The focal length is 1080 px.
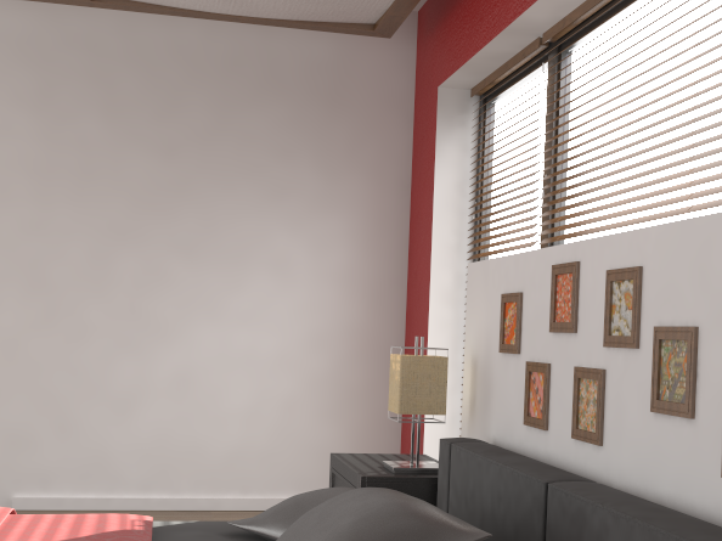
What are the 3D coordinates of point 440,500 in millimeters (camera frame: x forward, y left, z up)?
(3608, -270, -779)

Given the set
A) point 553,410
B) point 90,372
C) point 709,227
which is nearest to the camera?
point 709,227

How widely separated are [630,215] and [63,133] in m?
3.01

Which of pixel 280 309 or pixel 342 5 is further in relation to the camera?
pixel 280 309

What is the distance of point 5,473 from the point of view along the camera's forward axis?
522cm

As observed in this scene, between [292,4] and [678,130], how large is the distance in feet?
7.10

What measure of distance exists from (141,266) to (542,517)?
10.5ft

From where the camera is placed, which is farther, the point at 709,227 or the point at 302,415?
the point at 302,415

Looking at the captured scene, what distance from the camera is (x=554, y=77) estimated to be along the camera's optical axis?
4.19 meters

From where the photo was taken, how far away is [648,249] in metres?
2.56

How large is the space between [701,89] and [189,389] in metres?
3.16

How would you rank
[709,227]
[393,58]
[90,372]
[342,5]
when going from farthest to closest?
[393,58], [90,372], [342,5], [709,227]

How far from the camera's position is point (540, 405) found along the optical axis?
3.23 meters

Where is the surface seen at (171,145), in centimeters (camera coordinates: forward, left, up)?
(544, 93, 61)

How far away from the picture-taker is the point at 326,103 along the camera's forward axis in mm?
5590

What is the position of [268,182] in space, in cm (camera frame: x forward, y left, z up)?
(552, 47, 44)

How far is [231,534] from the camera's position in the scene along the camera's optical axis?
315cm

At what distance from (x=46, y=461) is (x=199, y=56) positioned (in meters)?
2.12

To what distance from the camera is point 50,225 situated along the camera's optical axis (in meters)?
5.32

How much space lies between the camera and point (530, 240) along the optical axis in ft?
14.6

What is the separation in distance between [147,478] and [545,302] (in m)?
2.79

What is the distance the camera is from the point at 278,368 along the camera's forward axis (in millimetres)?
5477

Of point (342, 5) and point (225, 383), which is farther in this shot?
point (225, 383)
